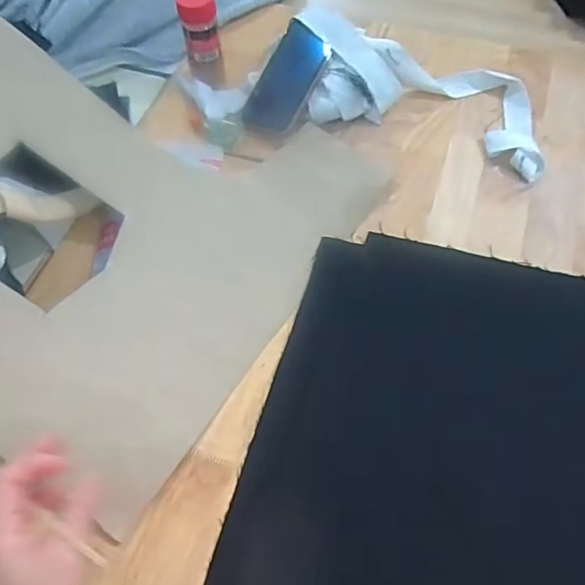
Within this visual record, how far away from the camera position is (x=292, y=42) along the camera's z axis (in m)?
0.615

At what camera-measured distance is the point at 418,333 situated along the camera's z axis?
470mm

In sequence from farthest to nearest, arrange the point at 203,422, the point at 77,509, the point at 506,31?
the point at 506,31
the point at 203,422
the point at 77,509

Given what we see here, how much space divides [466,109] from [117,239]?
0.424 m

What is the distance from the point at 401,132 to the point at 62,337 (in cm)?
41.7

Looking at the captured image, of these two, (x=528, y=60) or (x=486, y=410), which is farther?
(x=528, y=60)

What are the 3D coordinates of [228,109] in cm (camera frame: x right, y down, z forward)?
(-7.4, -21.4, 62.0)

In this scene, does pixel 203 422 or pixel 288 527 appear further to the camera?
pixel 203 422

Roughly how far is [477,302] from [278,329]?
182 mm

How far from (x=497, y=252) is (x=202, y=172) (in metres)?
0.315

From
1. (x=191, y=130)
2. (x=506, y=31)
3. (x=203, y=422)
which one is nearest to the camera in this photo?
(x=203, y=422)

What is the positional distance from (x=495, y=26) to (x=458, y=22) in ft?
0.157

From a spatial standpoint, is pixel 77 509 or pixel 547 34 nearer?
pixel 77 509

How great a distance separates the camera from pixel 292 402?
1.488 ft

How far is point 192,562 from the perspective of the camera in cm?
39.7

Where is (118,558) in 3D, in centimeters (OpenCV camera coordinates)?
(-13.0, 19.9, 39.7)

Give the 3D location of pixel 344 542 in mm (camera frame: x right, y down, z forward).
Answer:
(39, 187, 399)

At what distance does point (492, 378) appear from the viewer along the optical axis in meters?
0.444

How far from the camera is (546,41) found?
0.686 metres

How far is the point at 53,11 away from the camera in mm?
639

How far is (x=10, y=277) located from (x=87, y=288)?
0.109 metres

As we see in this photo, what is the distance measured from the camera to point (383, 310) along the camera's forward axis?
488 mm

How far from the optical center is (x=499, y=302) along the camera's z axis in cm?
48.3
